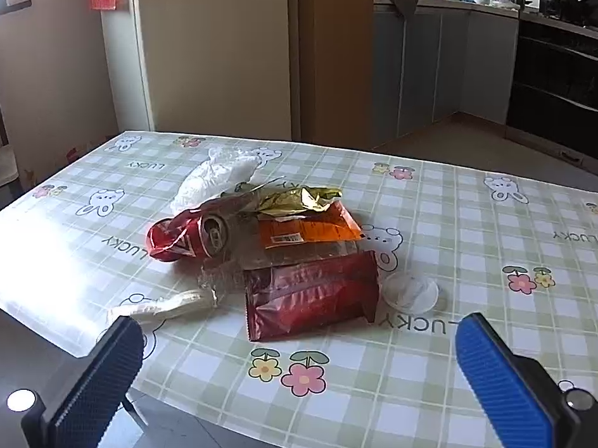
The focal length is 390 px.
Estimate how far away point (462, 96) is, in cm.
222.6
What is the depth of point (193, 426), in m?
0.757
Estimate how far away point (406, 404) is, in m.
0.316
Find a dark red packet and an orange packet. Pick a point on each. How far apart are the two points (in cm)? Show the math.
Dark red packet: at (323, 292), depth ≈ 39.9 cm
Orange packet: at (333, 226), depth ≈ 47.5 cm
Difference across the image ≈ 6.8 cm
Depth difference = 47.5 − 39.9 = 7.6 cm
Distance = √(difference across the image² + depth difference²) = √(6.8² + 7.6²) = 10.2 cm
